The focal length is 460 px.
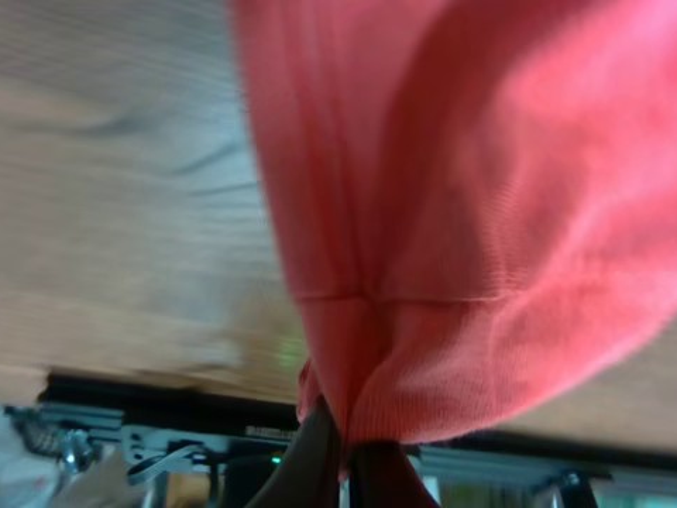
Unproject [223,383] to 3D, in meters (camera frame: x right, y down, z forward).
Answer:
(-0.074, 0.083, 0.296)

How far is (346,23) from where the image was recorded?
5.57 inches

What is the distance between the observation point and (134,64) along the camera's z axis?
0.151 metres

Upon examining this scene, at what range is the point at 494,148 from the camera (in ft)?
0.510

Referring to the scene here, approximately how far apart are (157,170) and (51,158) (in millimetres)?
40

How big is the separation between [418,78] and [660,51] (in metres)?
0.082

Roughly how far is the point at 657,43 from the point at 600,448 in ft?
1.021

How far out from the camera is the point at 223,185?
18.4 centimetres

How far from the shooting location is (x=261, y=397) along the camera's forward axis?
1.009 feet

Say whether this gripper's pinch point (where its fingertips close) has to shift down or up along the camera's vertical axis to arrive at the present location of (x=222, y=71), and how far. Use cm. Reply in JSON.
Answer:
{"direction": "up", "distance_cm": 9.4}

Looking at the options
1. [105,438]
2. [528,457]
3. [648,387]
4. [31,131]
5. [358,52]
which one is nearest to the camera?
[358,52]

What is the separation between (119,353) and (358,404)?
233 mm

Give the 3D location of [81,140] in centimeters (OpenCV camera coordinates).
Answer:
(-9.6, -4.2, 17.2)

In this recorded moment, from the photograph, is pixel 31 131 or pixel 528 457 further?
pixel 528 457

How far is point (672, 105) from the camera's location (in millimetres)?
162

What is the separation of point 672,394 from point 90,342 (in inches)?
14.30

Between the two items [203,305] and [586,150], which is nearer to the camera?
[586,150]

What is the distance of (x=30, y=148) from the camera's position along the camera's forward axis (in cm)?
17.5

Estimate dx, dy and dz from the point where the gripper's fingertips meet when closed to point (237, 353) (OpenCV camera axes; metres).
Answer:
(-0.060, 0.024, 0.175)

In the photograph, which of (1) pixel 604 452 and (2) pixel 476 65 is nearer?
(2) pixel 476 65

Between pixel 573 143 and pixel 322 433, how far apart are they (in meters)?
0.141

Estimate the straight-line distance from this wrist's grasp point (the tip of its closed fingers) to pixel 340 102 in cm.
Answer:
10.2

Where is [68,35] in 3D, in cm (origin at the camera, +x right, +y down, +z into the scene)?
(-8.5, -6.8, 14.5)

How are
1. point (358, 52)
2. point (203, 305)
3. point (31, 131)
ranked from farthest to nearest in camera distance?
point (203, 305), point (31, 131), point (358, 52)

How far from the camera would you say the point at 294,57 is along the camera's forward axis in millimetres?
145

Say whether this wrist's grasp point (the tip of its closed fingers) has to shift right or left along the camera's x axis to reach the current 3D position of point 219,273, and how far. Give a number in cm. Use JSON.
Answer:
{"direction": "left", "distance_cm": 5.8}

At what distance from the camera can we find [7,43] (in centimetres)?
14.7
